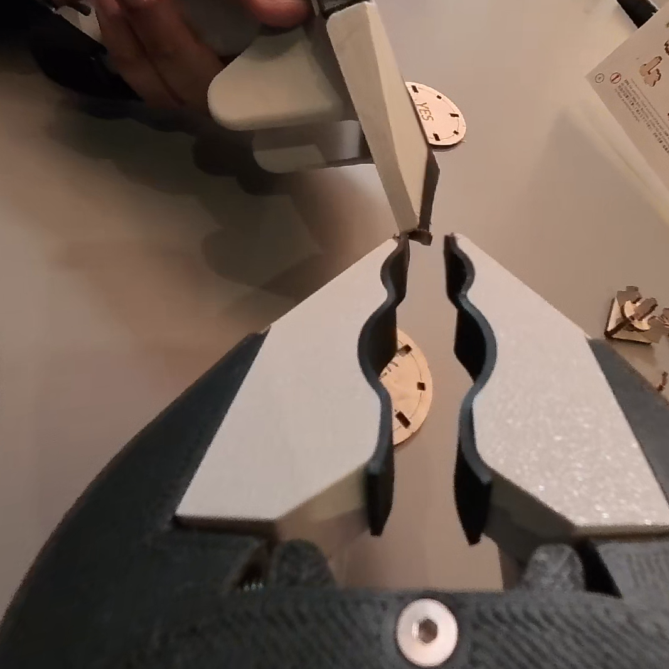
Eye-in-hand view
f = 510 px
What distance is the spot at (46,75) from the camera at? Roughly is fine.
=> 23 centimetres
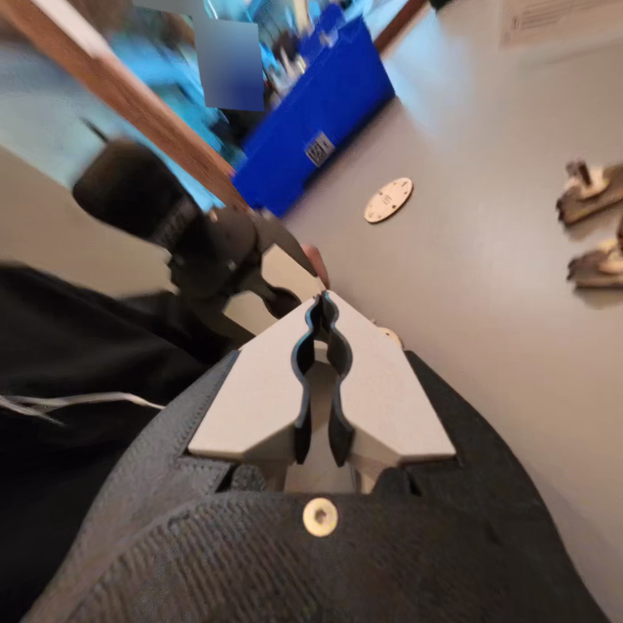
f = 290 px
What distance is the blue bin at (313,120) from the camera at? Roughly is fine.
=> 44 centimetres
